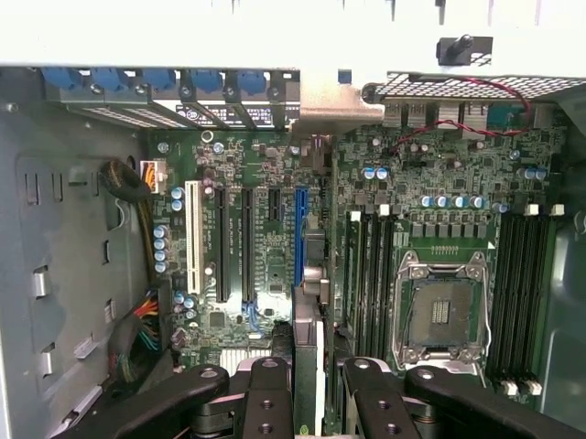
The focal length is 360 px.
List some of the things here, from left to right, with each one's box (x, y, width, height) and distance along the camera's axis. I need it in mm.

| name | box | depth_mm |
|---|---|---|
| blue capacitor | [153, 225, 15, 14] | 274 |
| blue capacitor | [155, 262, 13, 11] | 276 |
| blue capacitor | [171, 187, 13, 12] | 269 |
| blue capacitor | [173, 291, 12, 14] | 280 |
| white expansion slot | [185, 181, 17, 113] | 264 |
| black memory slot | [214, 188, 16, 115] | 272 |
| black memory slot | [241, 188, 14, 115] | 270 |
| black expansion slot | [268, 188, 14, 33] | 272 |
| blue expansion slot | [294, 188, 15, 98] | 270 |
| blue capacitor | [363, 167, 12, 13] | 270 |
| black memory slot | [375, 218, 20, 142] | 294 |
| blue capacitor | [435, 196, 13, 13] | 275 |
| blue capacitor | [451, 196, 16, 13] | 274 |
| blue capacitor | [536, 168, 12, 12] | 272 |

